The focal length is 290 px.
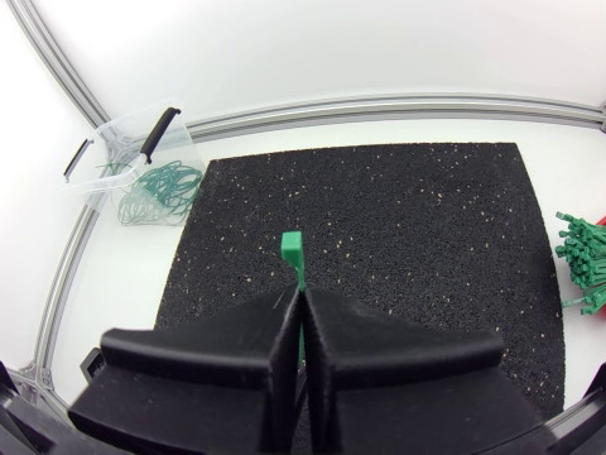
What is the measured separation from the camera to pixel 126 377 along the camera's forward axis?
3.5 cm

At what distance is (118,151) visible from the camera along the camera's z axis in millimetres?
568

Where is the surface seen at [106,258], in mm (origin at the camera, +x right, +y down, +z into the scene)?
(-435, 74, 527)

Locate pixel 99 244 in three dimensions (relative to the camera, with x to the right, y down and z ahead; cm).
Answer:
(-48.6, 4.7, 56.0)

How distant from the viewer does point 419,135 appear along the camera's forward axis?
18.84 inches

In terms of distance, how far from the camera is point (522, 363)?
0.244 meters

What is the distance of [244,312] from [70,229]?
2.504 feet

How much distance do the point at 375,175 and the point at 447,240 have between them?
156 mm

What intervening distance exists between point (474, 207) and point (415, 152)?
13.9 cm

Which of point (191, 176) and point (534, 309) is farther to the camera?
point (191, 176)

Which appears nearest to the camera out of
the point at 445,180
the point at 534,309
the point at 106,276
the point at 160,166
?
the point at 534,309

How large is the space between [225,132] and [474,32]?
55.9cm

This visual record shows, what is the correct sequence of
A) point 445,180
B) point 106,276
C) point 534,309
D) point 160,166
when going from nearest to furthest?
1. point 534,309
2. point 445,180
3. point 160,166
4. point 106,276

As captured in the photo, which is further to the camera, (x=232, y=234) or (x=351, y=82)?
(x=351, y=82)

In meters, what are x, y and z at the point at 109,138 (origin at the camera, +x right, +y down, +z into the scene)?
(-0.452, -0.201, 0.534)

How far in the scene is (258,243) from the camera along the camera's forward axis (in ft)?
1.421

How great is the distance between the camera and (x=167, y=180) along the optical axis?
451 mm

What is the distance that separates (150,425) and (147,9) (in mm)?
635

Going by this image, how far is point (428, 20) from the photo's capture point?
1.177 feet

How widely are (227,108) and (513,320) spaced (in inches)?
26.38

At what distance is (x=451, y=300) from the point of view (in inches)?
12.43

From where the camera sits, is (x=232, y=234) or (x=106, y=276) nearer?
(x=232, y=234)

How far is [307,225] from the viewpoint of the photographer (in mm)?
426
